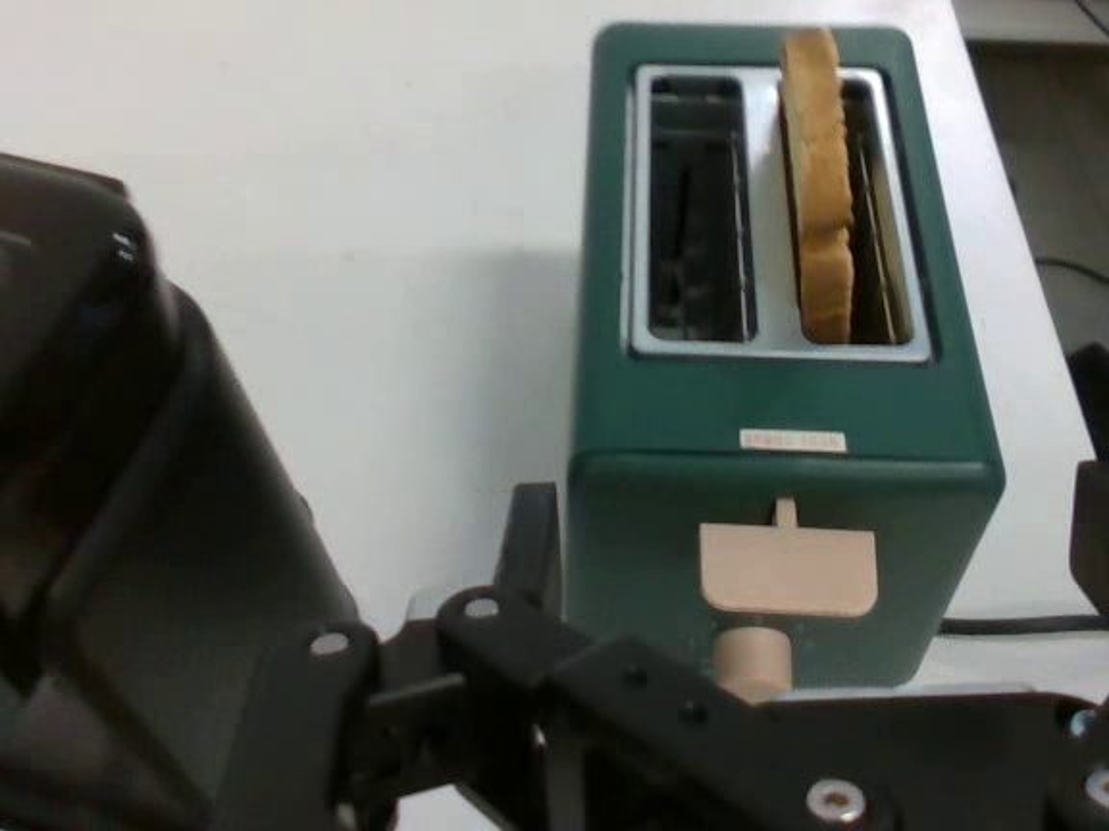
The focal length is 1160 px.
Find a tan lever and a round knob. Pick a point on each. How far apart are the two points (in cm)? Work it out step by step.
Tan lever: at (790, 566), depth ~ 32.4 cm
Round knob: at (749, 654), depth ~ 39.2 cm
Gap in the image plane ~ 4.1 cm
Depth gap = 39.2 - 32.4 = 6.8 cm
Total distance = sqrt(gap in the image plane**2 + depth gap**2) = sqrt(4.1**2 + 6.8**2) = 7.9 cm
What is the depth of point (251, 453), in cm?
33.7
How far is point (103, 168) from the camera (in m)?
0.630
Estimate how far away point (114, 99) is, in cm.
66.5
